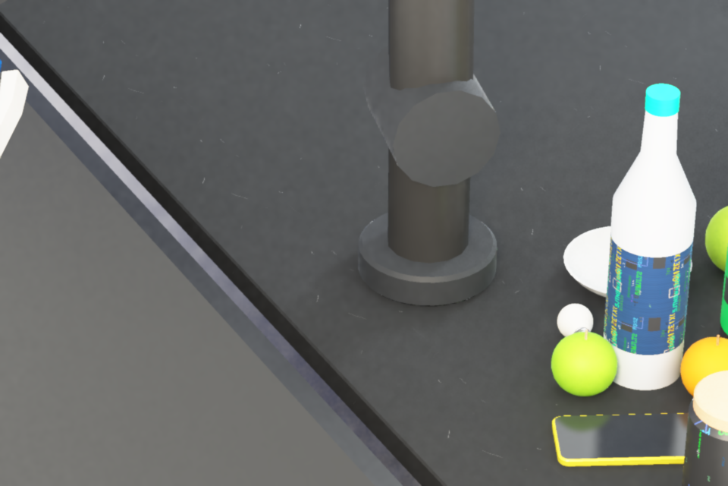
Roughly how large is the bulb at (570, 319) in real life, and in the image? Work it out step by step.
True span ≈ 3.4 cm
Edges: (558, 322), (592, 315)
Apparent span = √((592 − 558)² + (322 − 315)²) = 35 px
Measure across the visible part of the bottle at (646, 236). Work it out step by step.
True span ≈ 7.5 cm
Edges: (610, 234), (692, 240)
Apparent span = √((692 − 610)² + (240 − 234)²) = 82 px
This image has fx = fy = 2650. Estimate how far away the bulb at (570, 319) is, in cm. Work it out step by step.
Depth = focal length × true span / apparent span = 2650 × 3.4 / 35 = 257.4 cm
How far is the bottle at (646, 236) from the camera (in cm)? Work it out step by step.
Depth = focal length × true span / apparent span = 2650 × 7.5 / 82 = 242.4 cm
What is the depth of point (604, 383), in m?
2.467
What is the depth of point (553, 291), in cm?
263.6
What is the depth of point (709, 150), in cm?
286.6
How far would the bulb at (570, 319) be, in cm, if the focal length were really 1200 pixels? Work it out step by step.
Depth = focal length × true span / apparent span = 1200 × 3.4 / 35 = 116.6 cm
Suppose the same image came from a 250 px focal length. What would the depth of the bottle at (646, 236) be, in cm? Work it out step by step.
Depth = focal length × true span / apparent span = 250 × 7.5 / 82 = 22.9 cm
